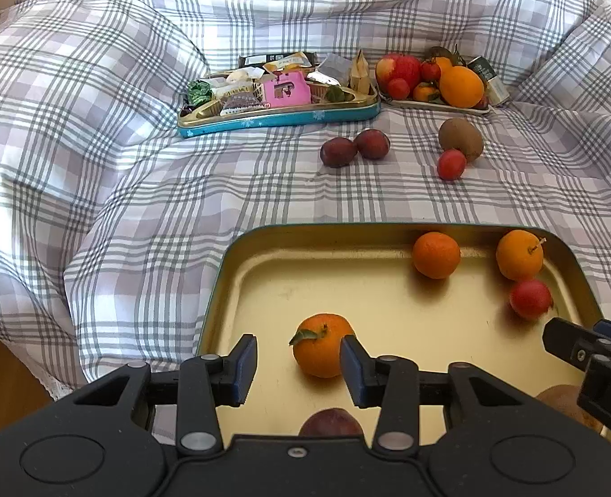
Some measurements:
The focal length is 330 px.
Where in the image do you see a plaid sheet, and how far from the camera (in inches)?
(71, 151), 13.3 in
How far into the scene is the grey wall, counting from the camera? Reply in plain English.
I can't answer that: there isn't a grey wall in the photo.
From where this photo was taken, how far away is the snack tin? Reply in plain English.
Looks like 17.2 in.
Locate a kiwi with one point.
(461, 139)
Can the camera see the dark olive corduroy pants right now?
No.
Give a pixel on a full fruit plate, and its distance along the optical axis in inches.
(435, 105), 17.9 in
